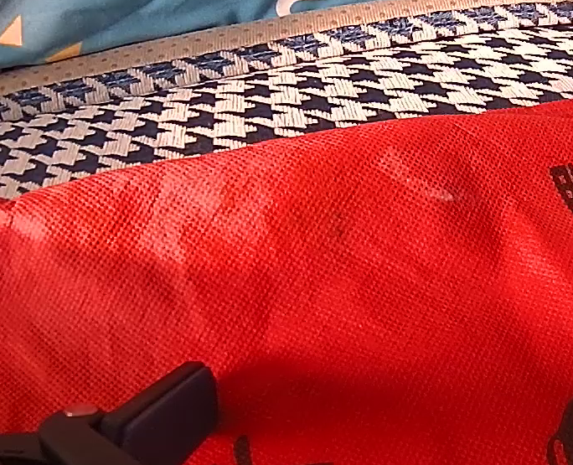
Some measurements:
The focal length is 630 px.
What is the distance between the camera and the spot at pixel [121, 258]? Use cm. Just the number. 17.8
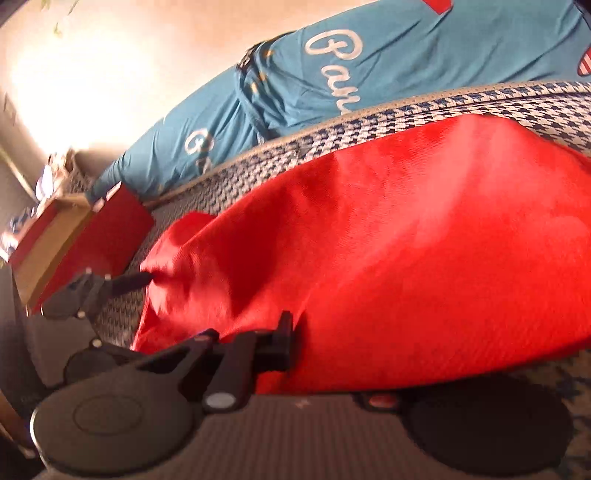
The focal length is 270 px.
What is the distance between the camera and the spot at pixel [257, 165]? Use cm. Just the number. 42.6
